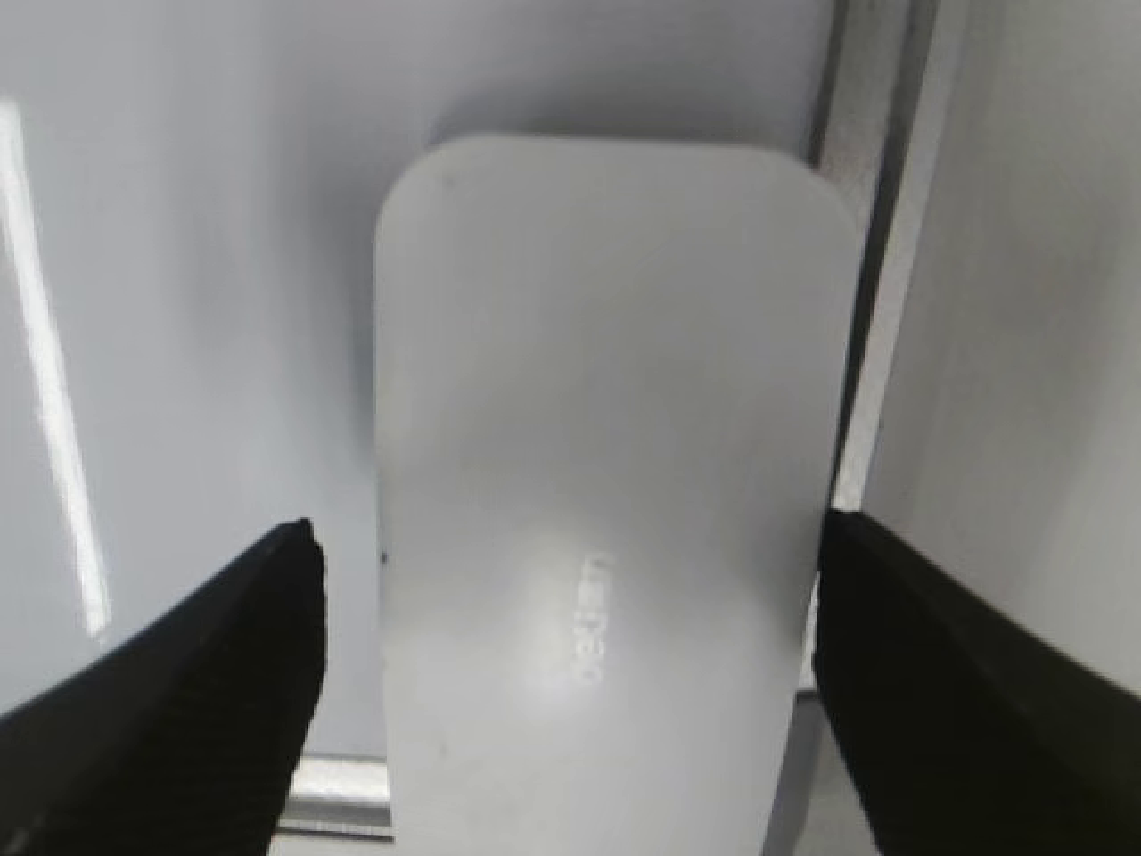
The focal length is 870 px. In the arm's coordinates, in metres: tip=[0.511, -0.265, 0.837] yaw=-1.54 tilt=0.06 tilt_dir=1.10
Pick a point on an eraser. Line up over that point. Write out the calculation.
Eraser: pixel (608, 444)
Spot straight below the gripper: (566, 576)
Gap right in the image ≈ 0.006 m
Gap up in the image ≈ 0.020 m
Image right, in the arm's axes = (cos(yaw), sin(yaw)) = (cos(-1.54), sin(-1.54)) = (0.031, -1.000)
Image up, in the arm's axes = (-sin(yaw), cos(yaw)) = (1.000, 0.031)
Move = gap right × image right + gap up × image up = 0.006 × (0.031, -1.000) + 0.020 × (1.000, 0.031) = (0.020, -0.005) m
Goal = tip + move = (0.511, -0.265) + (0.020, -0.005) = (0.531, -0.270) m
Distance to move = √(0.020² + (-0.005)²) = 0.021 m
Already lined up (within 0.02 m)? 0.021 ≥ 0.02, so no
